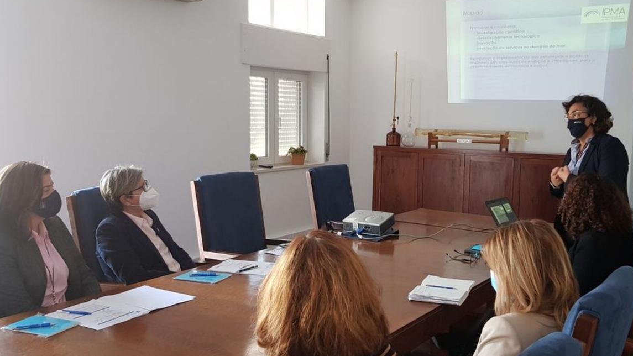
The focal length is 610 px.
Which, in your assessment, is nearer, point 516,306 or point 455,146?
point 516,306

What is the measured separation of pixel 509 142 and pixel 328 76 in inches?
81.5

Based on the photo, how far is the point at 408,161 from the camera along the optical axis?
20.8 ft

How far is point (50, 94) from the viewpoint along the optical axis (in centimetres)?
426

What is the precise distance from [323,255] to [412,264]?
57.4 inches

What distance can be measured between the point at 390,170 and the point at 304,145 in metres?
1.06

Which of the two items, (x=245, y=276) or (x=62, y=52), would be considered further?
(x=62, y=52)

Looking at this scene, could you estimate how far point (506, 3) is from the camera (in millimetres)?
5990

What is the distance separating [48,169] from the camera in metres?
2.58

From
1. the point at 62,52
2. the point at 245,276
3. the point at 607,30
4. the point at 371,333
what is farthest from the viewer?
the point at 607,30

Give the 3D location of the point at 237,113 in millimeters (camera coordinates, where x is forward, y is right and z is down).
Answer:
(5734, -744, -611)

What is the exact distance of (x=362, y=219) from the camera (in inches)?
131

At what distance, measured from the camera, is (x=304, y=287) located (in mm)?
1353

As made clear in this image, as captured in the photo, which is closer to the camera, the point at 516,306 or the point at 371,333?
the point at 371,333

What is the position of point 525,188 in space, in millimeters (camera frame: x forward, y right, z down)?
(5704, 1960, 101)

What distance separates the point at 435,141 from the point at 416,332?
4.45 meters

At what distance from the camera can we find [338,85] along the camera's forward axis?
692 cm

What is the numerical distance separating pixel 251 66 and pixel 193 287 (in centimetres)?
395

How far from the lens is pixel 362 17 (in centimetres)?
699

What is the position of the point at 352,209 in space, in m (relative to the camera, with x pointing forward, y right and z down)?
(4.17, 0.25, 0.21)

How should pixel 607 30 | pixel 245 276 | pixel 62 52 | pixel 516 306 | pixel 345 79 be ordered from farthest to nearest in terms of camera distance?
pixel 345 79 → pixel 607 30 → pixel 62 52 → pixel 245 276 → pixel 516 306

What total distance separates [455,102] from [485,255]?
4.81 m

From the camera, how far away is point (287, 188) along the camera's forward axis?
6442 mm
